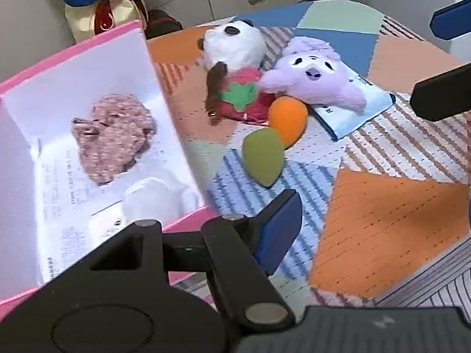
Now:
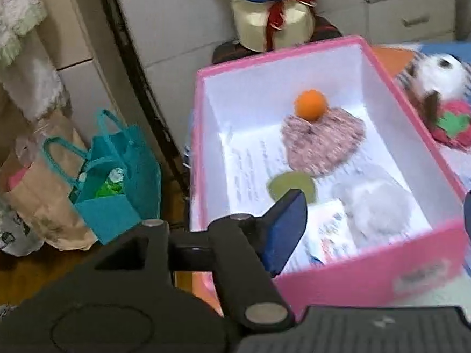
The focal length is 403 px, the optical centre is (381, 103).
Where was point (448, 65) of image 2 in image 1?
[236, 32]
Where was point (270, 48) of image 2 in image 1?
hidden
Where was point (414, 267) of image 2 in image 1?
hidden
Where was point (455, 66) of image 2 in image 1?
[244, 32]
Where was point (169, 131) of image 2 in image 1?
hidden
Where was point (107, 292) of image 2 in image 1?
on the gripper
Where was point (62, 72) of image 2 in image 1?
out of view
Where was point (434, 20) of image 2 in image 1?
out of view
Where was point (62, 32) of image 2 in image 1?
out of view
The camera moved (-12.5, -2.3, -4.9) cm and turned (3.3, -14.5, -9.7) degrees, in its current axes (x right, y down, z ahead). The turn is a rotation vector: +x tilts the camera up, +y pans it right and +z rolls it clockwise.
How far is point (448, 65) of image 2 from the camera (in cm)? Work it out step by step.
In image 1: (236, 32)
Lens distortion: too large to triangulate
Depth by eye ≈ 50.9 cm
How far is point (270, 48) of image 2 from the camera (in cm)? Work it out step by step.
In image 1: hidden, so can't triangulate
Depth by eye ≈ 90.7 cm
